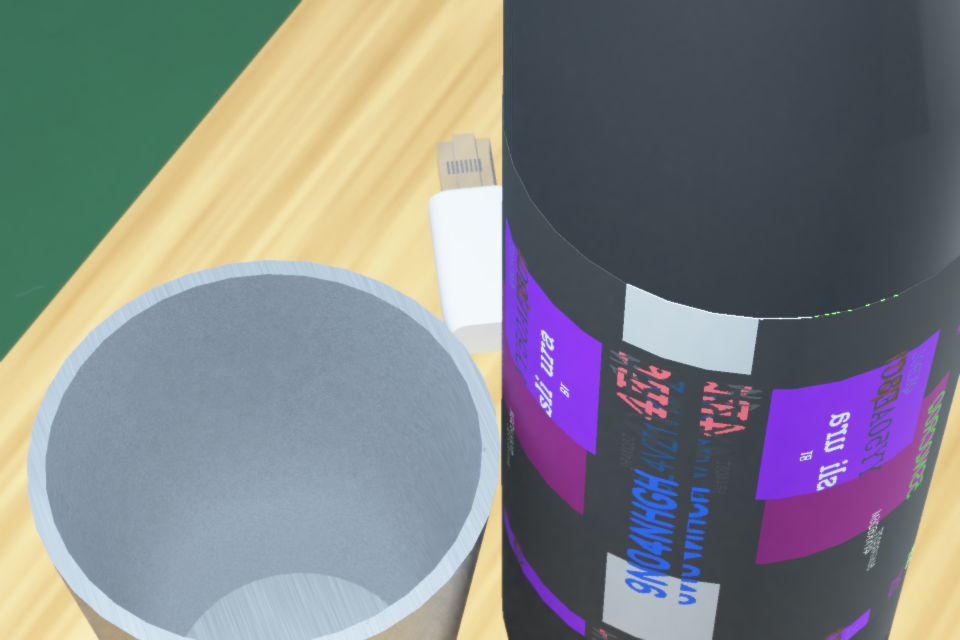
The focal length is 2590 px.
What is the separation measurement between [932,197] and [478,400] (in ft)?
0.345

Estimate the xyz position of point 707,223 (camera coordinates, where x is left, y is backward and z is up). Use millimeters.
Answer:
(-30, -345, 13)

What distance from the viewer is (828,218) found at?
34.2 centimetres

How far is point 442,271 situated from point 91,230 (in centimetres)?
64.0

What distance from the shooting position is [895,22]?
32.2 centimetres

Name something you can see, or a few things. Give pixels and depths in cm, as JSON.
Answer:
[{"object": "plug", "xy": [468, 241], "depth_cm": 53.9}]

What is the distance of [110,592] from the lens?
0.452m

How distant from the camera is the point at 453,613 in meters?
0.429

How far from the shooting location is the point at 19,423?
20.81 inches

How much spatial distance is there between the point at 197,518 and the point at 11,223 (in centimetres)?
69.8

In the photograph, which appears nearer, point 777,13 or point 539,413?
point 777,13

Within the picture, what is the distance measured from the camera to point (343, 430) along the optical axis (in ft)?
1.540

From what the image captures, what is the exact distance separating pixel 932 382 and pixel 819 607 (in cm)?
5.8

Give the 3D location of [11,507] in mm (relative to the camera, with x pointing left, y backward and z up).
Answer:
(94, -517, -37)

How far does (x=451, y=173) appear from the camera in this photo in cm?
55.3

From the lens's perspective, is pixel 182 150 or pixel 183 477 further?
pixel 182 150

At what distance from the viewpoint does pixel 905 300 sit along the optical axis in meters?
0.365

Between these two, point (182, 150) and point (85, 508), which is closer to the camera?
point (85, 508)
